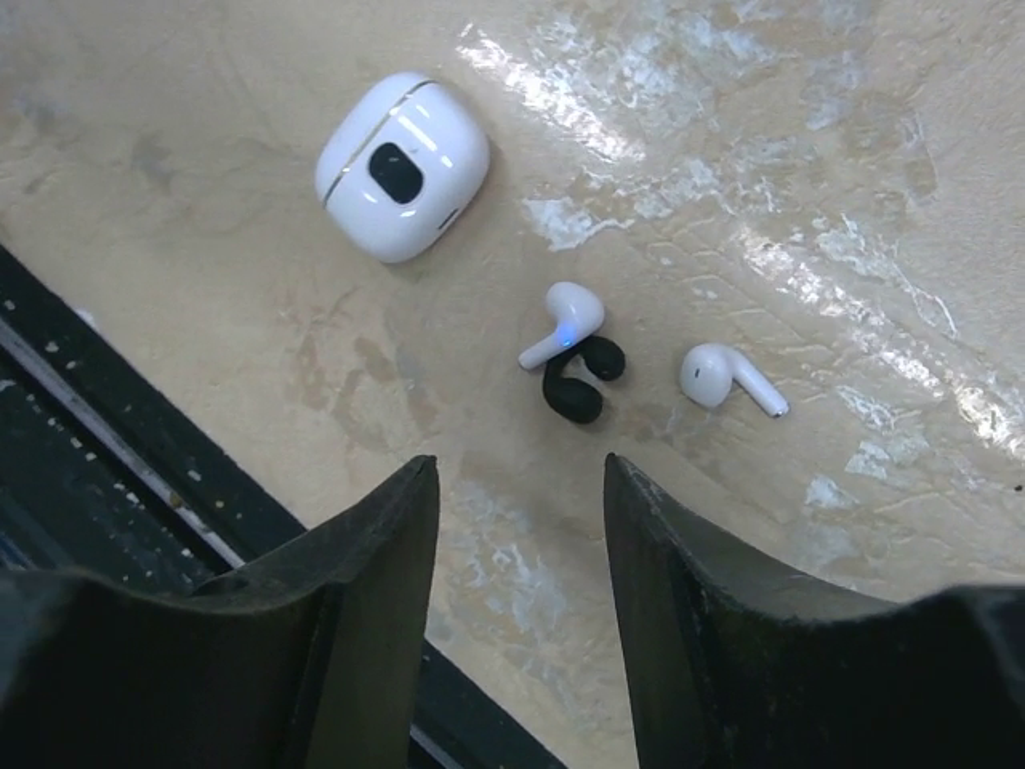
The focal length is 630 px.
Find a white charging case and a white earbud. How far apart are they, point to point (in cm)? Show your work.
White charging case: at (404, 164), depth ≈ 18.2 cm
White earbud: at (710, 369), depth ≈ 17.6 cm
Difference in the image plane ≈ 10.5 cm
Depth difference = 18.2 − 17.6 = 0.6 cm
Total distance = √(difference in the image plane² + depth difference²) = √(10.5² + 0.6²) = 10.5 cm
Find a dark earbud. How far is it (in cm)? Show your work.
Position in the image: (570, 399)
Edge pixels: (560, 414), (601, 337)
Span in the image = √((601 − 560)² + (414 − 337)²) = 87 px
Physical span ≈ 2.6 cm
Depth = focal length × physical span ÷ span in the image = 630 × 2.6 ÷ 87 = 18.8 cm
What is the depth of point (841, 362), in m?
0.176
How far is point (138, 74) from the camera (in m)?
0.235
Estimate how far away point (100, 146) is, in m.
0.242
